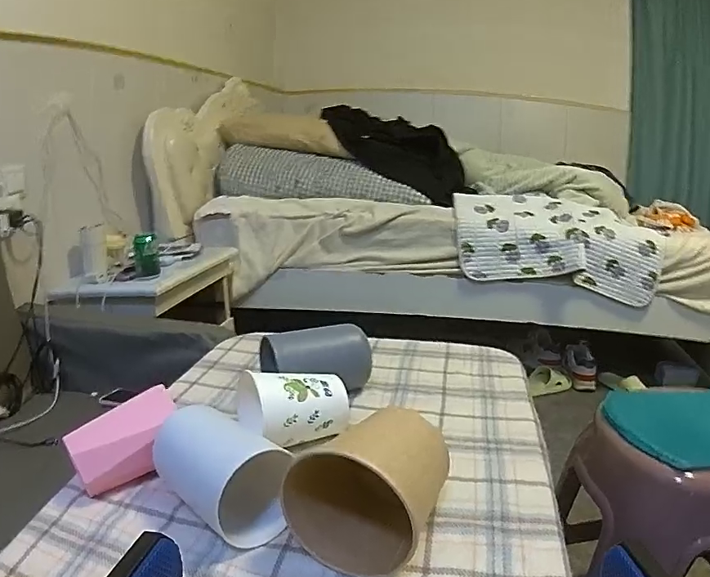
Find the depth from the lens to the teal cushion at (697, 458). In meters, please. 0.44
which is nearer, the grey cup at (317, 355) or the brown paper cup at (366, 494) brown paper cup
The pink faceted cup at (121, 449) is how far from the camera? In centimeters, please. 34
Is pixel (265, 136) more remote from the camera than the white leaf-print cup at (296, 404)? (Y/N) Y.
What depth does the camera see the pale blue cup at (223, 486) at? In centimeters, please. 27
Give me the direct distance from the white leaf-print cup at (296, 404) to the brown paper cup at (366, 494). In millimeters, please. 93
